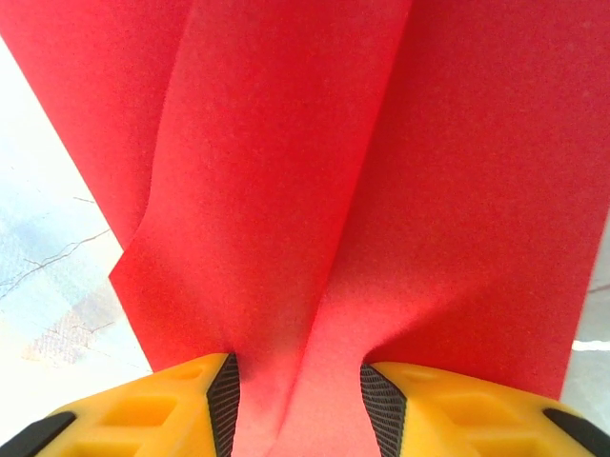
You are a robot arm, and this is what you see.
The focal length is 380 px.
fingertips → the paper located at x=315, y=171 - 5.5cm
